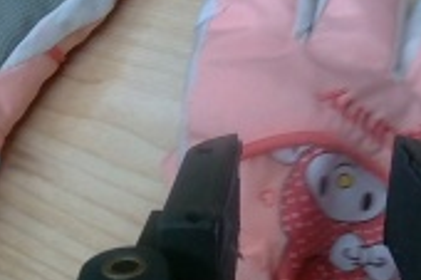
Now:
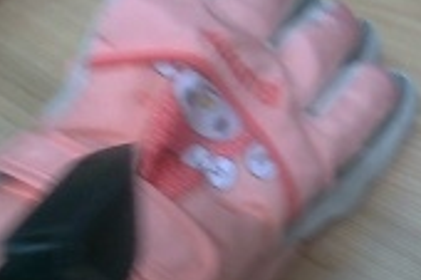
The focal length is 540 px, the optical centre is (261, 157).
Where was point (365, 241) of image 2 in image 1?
[128, 50]
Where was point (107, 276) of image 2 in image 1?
on the gripper
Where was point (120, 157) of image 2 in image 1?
on the gripper
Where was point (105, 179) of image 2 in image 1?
on the gripper
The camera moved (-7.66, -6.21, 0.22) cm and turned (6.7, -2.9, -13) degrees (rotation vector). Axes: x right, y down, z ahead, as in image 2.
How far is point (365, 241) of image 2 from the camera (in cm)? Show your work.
In image 1: (128, 50)
Lens distortion: small
With the camera's turn undone = (128, 50) rotated by (-6.7, 2.9, 13) degrees = (178, 91)
Shift in x = 178 - 365 = -187 px
Pixels from centre = 178 - 261 = -83 px
Depth = (focal length × move right - pixels from centre × move ahead) / shift = (540 × (-7.66) - (-83) × 0.22) / (-187) = (-4136.4 - (-18.26)) / (-187) = -4118.14 / (-187) = 22.0 cm
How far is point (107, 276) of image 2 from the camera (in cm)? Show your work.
In image 1: it moves with the camera, so can't triangulate
Depth ≈ 7.8 cm
